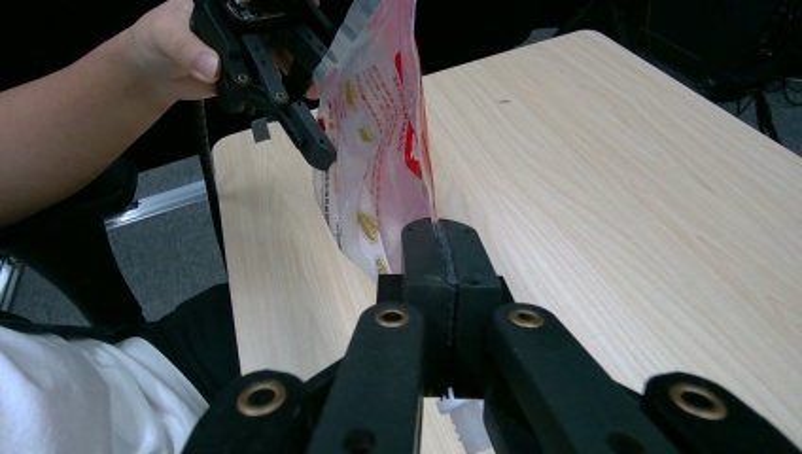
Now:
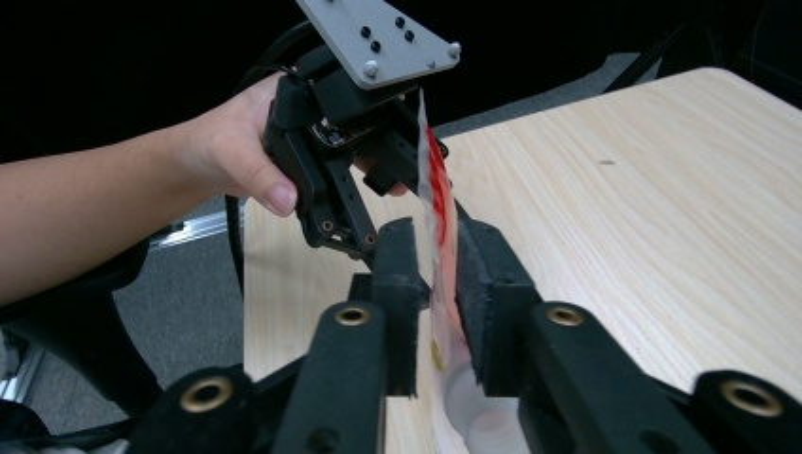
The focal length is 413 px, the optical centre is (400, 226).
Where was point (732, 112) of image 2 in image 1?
[599, 62]
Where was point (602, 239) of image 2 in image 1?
[498, 155]
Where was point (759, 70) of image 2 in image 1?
[655, 42]
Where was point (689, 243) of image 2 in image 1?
[559, 153]
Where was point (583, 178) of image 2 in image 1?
[486, 114]
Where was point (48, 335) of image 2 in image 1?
[49, 257]
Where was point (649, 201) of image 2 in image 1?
[533, 127]
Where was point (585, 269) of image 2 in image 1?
[484, 176]
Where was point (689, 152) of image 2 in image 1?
[565, 92]
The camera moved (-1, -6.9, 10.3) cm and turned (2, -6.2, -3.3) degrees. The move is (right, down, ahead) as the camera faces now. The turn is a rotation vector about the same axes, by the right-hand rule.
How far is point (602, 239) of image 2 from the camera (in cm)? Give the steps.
In image 1: (498, 155)
Lens distortion: small
Corrected for the turn = (498, 155) rotated by (-2, 6.2, 3.3) degrees = (550, 175)
Shift in y = 175 - 239 = -64 px
Pixels from centre = 175 - 226 = -51 px
Depth = (focal length · move down - pixels from centre · move ahead) / shift = (413 · (-6.9) - (-51) · 10.3) / (-64) = (-2849.7 - (-525.3)) / (-64) = -2324.4 / (-64) = 36.3 cm
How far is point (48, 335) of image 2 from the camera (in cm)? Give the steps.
In image 1: (49, 257)
Lens distortion: small
Corrected for the turn = (49, 257) rotated by (-2, 6.2, 3.3) degrees = (118, 251)
Shift in y = 251 - 335 = -84 px
Pixels from centre = 251 - 226 = 25 px
Depth = (focal length · move down - pixels from centre · move ahead) / shift = (413 · (-6.9) - 25 · 10.3) / (-84) = (-2849.7 - 257.5) / (-84) = -3107.2 / (-84) = 37.0 cm
